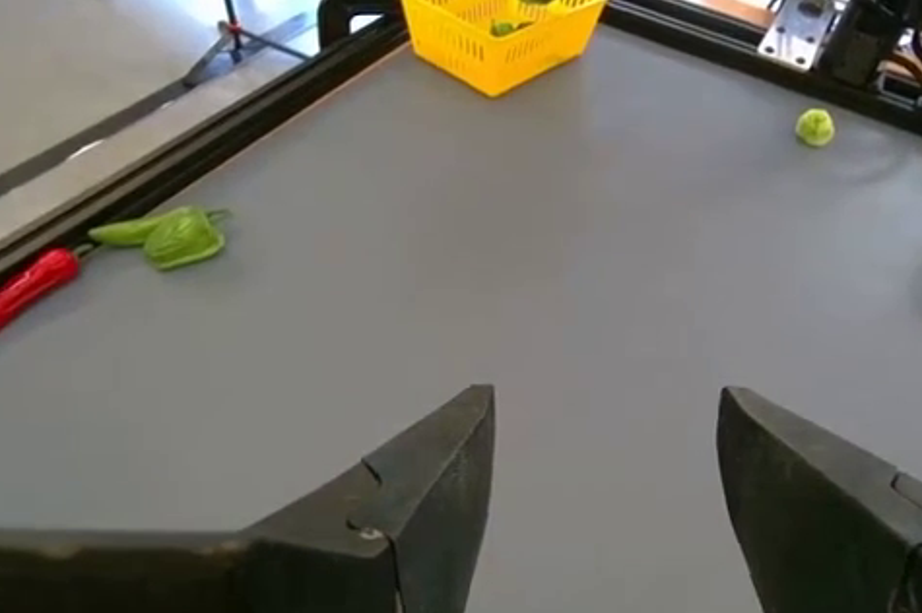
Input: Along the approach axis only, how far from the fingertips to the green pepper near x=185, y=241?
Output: 9 inches
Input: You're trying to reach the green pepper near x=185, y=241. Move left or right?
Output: left
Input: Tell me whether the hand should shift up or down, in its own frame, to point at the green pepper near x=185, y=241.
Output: down
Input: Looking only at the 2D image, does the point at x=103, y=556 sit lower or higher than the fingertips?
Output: lower
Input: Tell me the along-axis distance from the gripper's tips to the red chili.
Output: 8 inches
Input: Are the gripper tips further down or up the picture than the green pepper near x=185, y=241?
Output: down
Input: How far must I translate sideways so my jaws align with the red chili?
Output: 10 inches to the left
